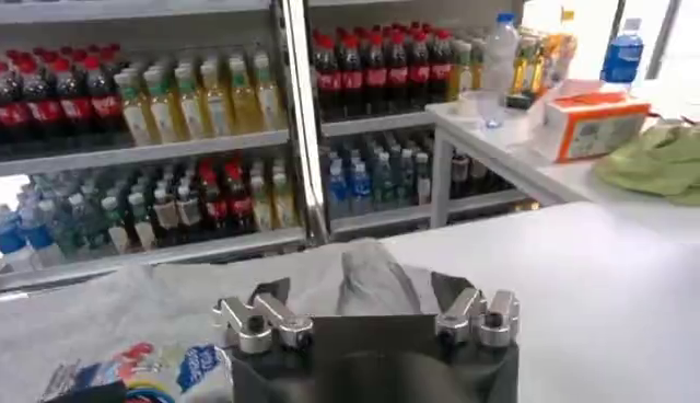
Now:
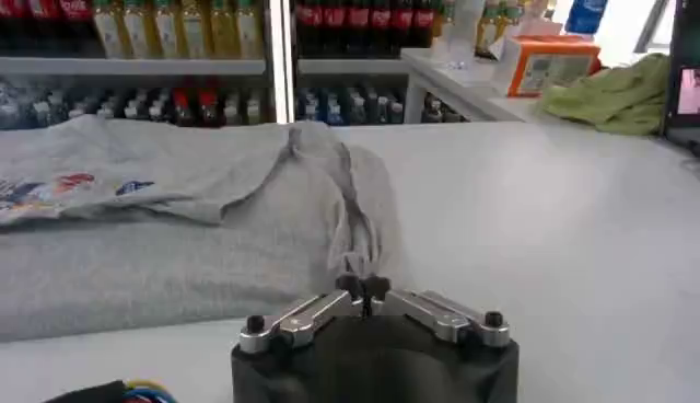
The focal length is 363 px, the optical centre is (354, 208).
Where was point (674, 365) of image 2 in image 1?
out of view
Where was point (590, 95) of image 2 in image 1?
[658, 168]
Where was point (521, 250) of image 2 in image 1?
out of view
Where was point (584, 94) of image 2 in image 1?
[651, 167]
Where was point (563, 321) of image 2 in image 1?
out of view
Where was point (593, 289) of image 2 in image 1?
out of view
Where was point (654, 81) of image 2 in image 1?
out of view
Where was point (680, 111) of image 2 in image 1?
out of view
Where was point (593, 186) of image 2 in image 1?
out of view
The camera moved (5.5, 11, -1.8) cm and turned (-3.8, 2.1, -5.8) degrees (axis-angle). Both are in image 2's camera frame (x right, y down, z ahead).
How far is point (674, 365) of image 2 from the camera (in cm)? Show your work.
Same point in image 1: out of view, so can't triangulate
Depth by eye ≈ 17.5 cm
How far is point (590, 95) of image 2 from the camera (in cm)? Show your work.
Same point in image 1: (658, 168)
Lens distortion: small
Without the rotation = (658, 168) rotated by (3.8, -2.1, 5.8) degrees = (642, 175)
Shift in y = 175 − 95 = 80 px
Pixels from centre = 175 − 208 = -33 px
Depth = (focal length × move down − pixels from centre × move ahead) ÷ shift = (363 × 11 − (-33) × (-1.8)) ÷ 80 = (3993 − 59.4) ÷ 80 = 3933.6 ÷ 80 = 49.2 cm
